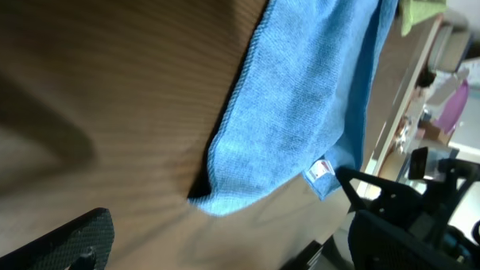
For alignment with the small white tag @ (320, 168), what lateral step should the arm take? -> Roughly 11.3 cm to the right for the small white tag @ (320, 168).
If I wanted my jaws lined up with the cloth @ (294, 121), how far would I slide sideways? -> 5.9 cm to the right to line up with the cloth @ (294, 121).
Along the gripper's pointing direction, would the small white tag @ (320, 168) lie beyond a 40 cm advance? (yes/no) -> no
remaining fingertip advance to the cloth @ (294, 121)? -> About 13.7 cm along the axis.
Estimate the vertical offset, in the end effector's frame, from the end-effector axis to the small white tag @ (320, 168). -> In the tool frame, the vertical correction needed to align with the small white tag @ (320, 168) is 10.8 cm down.
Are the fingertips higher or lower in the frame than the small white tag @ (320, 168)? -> The fingertips are lower in the frame.
